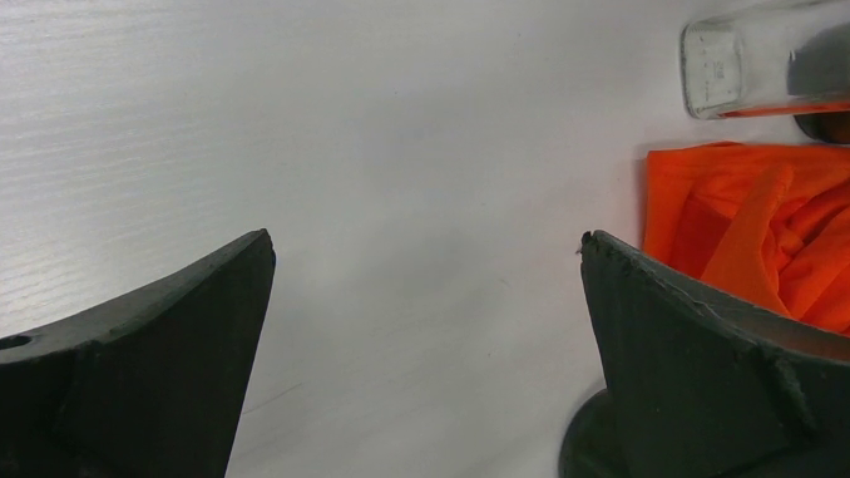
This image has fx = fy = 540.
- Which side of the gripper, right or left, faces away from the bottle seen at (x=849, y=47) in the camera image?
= left
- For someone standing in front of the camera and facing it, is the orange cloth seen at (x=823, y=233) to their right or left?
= left
